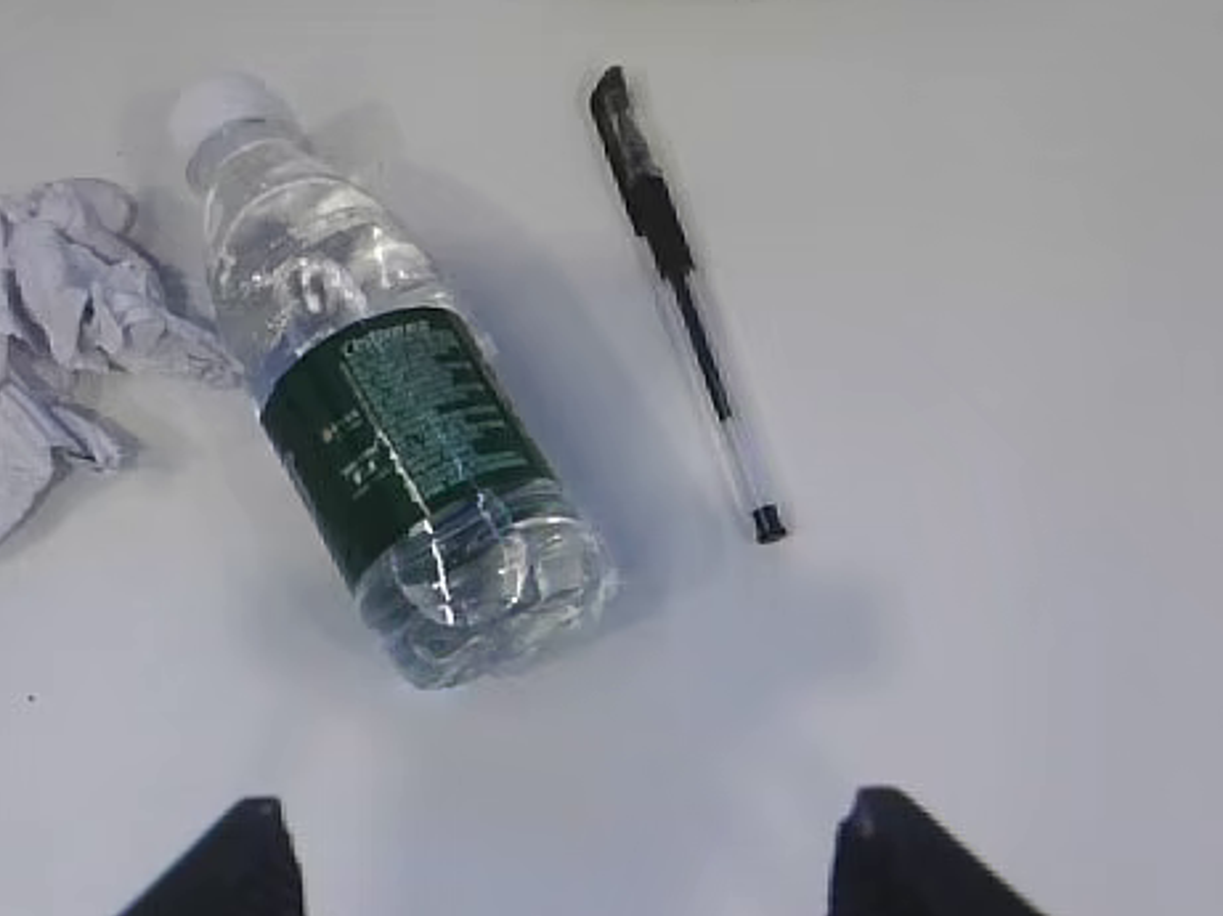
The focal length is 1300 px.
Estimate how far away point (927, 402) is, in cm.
36.2
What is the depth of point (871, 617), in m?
0.349
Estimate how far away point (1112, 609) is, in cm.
34.3
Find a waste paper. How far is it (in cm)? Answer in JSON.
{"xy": [35, 357], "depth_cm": 36.7}
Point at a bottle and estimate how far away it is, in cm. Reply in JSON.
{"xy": [391, 399], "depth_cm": 31.4}
